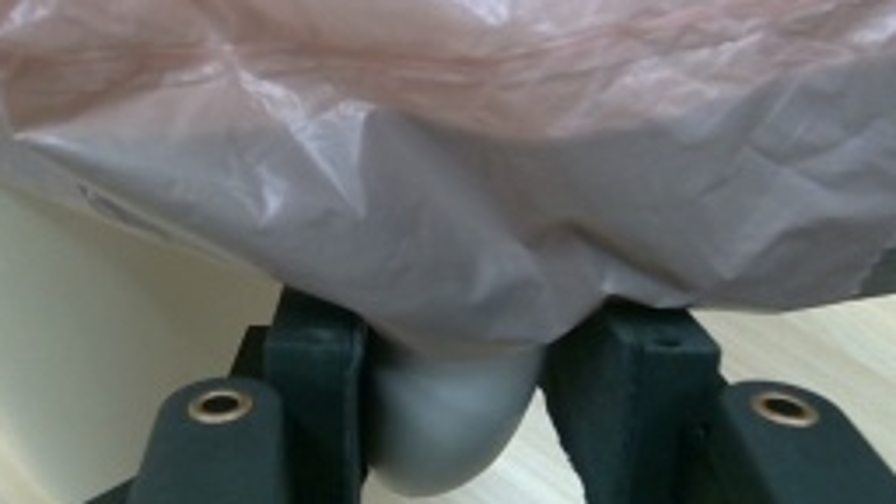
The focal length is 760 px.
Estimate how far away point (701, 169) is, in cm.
6.8
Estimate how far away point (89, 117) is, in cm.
7.2
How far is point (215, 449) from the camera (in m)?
0.07
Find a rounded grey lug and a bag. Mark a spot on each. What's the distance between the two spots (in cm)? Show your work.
Rounded grey lug: pixel (439, 428), depth ≈ 8.8 cm
Bag: pixel (491, 78), depth ≈ 7.0 cm
Offset in the image plane ≈ 3.7 cm
Depth offset = 8.8 - 7.0 = 1.8 cm
Total distance = √(offset in the image plane² + depth offset²) = √(3.7² + 1.8²) = 4.1 cm
